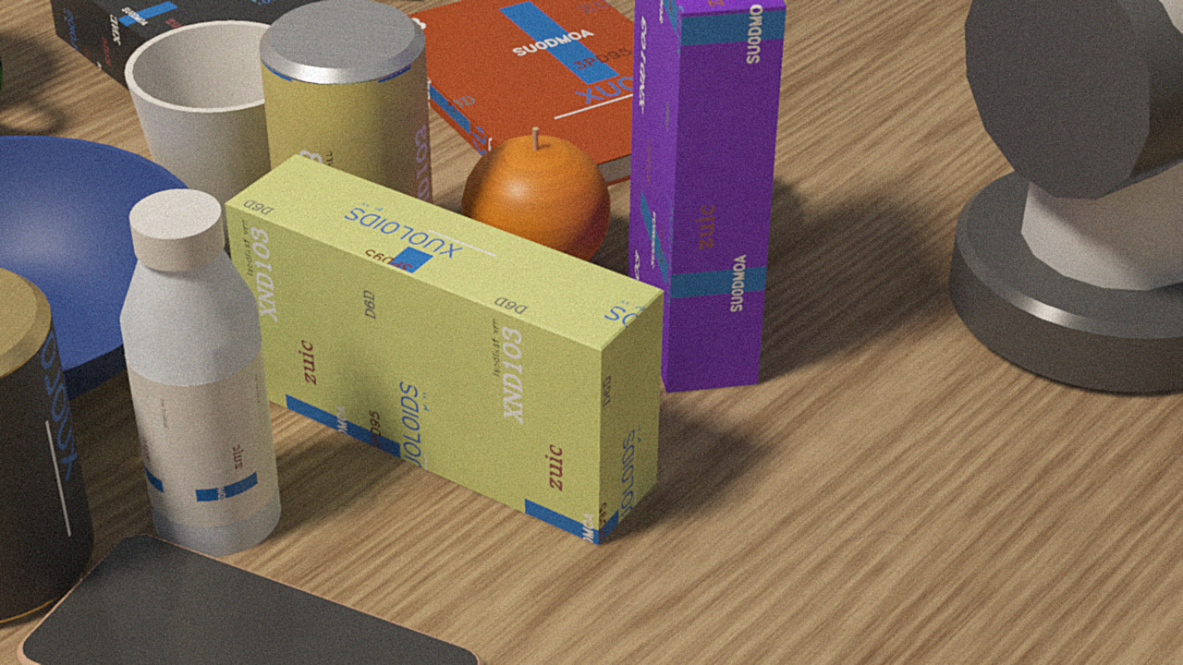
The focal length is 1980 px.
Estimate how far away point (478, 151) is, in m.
0.947
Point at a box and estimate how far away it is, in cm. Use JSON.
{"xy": [705, 178], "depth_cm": 74.1}
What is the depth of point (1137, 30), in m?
0.709
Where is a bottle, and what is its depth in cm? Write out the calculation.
Position in the image: (198, 380)
Endpoints: (129, 381), (263, 364)
Size in the image = sqrt((263 - 129)^2 + (381 - 364)^2) = 135 px
Actual size ≈ 4.6 cm
Distance from the camera = focal length * actual size / size in the image = 1980 * 4.6 / 135 = 67.5 cm
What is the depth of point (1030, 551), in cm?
73.0
